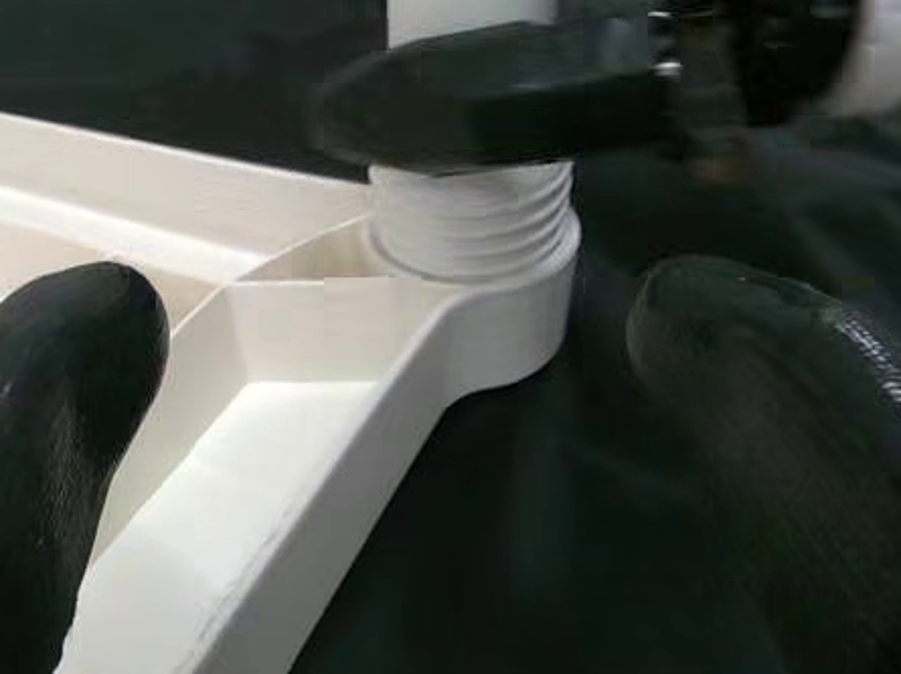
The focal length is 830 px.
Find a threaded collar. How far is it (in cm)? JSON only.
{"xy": [476, 215], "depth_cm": 18.2}
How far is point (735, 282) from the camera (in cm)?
8.6
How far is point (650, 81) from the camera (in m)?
0.135
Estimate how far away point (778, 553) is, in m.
0.074
